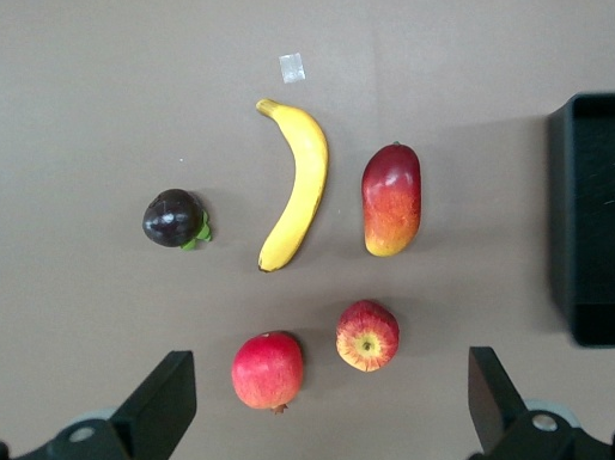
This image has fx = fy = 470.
How broad is the pomegranate (inches)? A rough figure will do. Tell me briefly.
Answer:
3 inches or so.
Is the streaked red apple at [366, 329] more than 2 inches in width?
Answer:
yes
How far away does the streaked red apple at [366, 329] sit from the point where this was shot (inches)? A rough figure will do. Answer in a sentence.
Answer:
It's 19 inches away.
Find the distance between the pomegranate at [268, 369] and the streaked red apple at [366, 329]. Give it in inches. A rough figure will do. Answer in a sentence.
Answer:
That's roughly 4 inches.
